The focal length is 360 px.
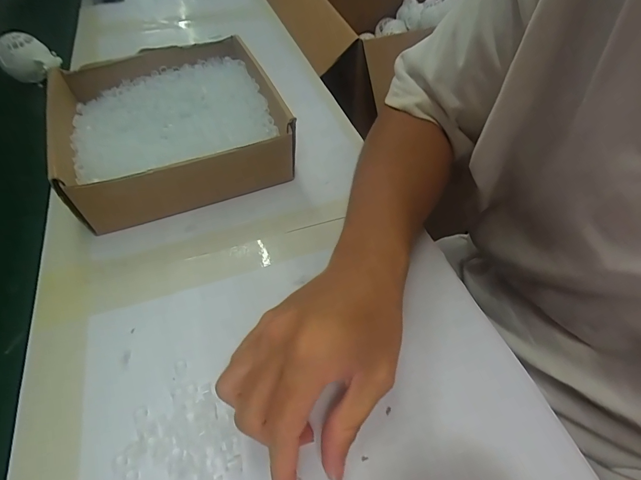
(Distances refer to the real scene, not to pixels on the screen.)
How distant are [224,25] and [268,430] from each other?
692 mm

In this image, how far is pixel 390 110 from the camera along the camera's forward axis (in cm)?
34.8

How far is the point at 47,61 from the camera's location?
0.498 meters

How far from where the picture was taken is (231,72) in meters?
0.420

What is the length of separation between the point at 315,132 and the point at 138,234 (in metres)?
0.228

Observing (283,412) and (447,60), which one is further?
(447,60)

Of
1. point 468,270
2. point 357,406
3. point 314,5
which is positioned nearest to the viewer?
point 357,406

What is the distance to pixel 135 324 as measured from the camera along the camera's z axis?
0.927ft

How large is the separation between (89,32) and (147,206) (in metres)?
0.654

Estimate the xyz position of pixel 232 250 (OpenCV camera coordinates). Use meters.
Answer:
(-0.079, 0.010, 0.326)

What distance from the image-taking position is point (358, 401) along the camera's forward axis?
0.684 feet

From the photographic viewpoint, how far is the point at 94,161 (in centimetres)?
33.6

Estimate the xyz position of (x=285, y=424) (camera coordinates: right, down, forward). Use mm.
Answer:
(-18, 95, 185)

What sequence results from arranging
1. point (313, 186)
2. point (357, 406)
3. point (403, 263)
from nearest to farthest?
point (357, 406) → point (403, 263) → point (313, 186)

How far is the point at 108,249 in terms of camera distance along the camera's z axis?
0.326 m

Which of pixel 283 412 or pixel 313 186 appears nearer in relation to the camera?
pixel 283 412

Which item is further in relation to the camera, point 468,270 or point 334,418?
point 468,270

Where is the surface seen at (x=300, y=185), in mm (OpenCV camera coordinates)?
(-21, -57, 380)

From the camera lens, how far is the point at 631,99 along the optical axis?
0.199 metres

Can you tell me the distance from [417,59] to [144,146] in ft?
0.916

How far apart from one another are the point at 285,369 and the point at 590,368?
266 millimetres

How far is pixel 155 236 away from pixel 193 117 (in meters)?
0.145

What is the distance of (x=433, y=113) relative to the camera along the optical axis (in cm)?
32.9
